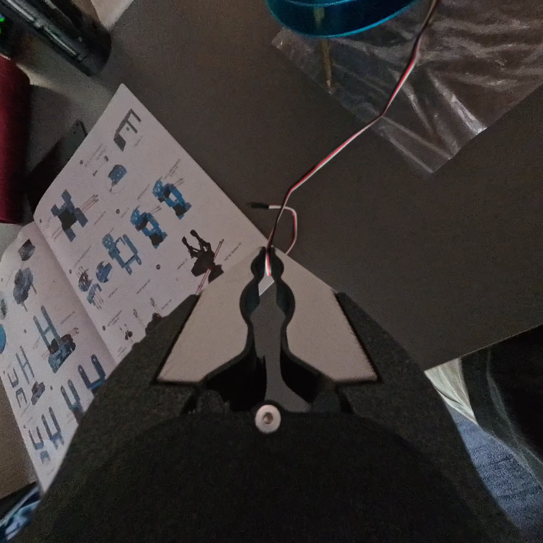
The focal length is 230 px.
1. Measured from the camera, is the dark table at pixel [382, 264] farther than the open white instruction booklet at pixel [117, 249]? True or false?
false
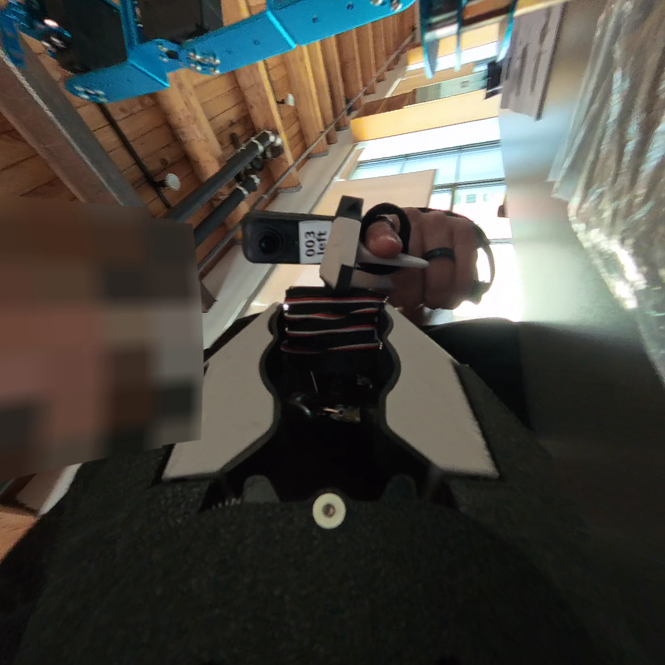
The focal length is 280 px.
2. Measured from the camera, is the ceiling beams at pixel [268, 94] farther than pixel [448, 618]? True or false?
true
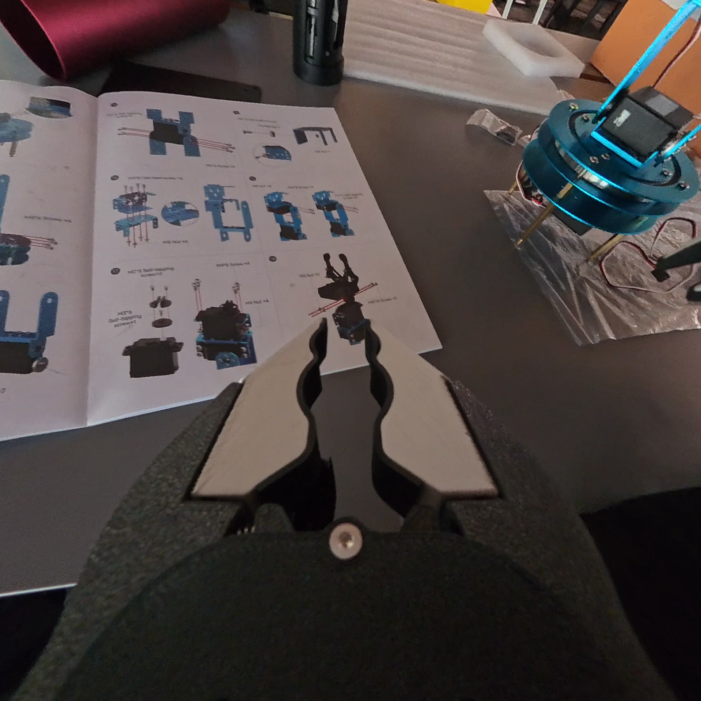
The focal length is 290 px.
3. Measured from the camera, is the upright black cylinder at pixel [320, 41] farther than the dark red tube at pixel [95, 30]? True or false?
true
